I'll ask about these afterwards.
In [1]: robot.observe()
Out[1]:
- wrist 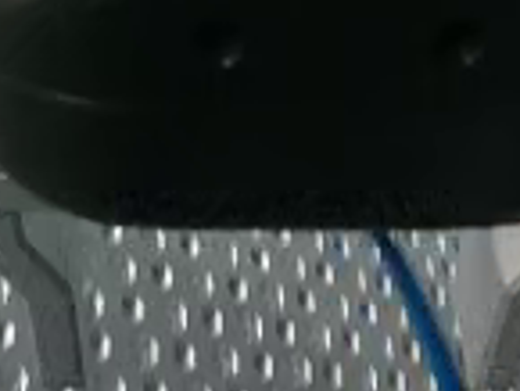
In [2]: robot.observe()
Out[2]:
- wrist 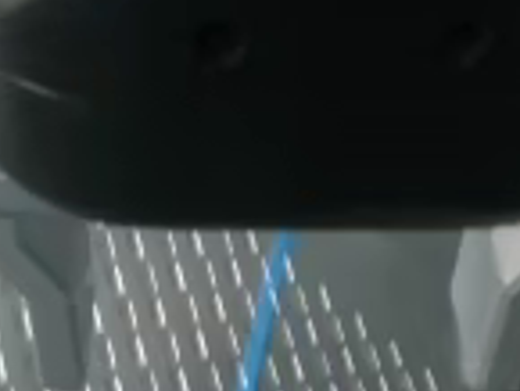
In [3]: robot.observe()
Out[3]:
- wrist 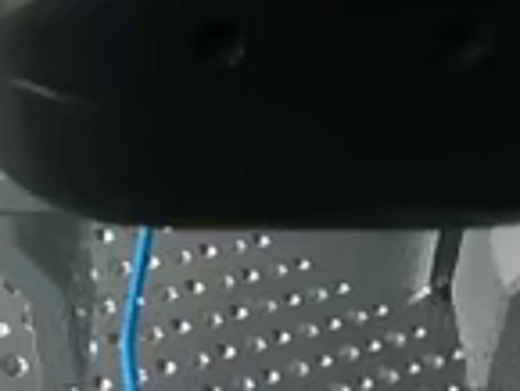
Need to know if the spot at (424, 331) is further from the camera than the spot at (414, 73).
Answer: Yes.
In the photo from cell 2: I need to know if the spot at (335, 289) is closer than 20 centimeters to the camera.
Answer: No.
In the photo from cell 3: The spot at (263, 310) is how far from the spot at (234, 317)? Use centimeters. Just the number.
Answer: 1.5
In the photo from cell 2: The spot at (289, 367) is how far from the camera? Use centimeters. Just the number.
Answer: 43.2
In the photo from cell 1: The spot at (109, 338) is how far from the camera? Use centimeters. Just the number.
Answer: 28.5
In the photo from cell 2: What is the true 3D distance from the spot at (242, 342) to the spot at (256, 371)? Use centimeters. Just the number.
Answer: 1.3
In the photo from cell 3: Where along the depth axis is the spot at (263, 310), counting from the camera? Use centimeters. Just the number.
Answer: 42.9
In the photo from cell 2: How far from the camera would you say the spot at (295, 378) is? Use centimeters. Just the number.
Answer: 43.2
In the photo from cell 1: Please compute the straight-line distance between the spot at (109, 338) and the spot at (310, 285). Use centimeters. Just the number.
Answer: 9.2
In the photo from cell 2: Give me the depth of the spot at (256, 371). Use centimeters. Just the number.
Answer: 42.0
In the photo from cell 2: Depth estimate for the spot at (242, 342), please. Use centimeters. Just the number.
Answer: 42.5
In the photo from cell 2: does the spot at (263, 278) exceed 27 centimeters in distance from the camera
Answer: Yes.
